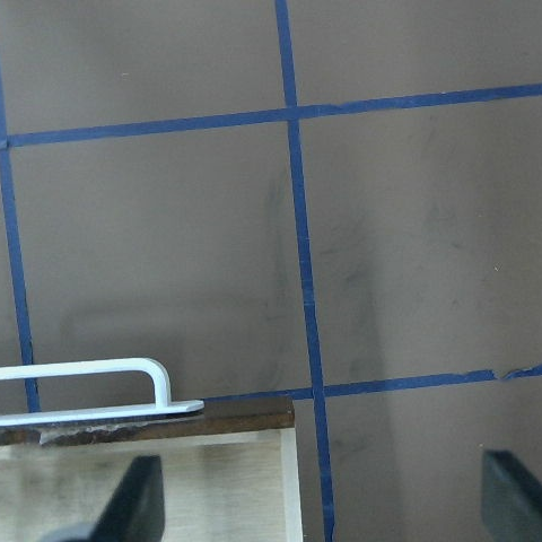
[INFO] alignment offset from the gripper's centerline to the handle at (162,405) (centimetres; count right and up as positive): [-8.4, -3.8]
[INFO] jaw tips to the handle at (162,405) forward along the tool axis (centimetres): 15.6
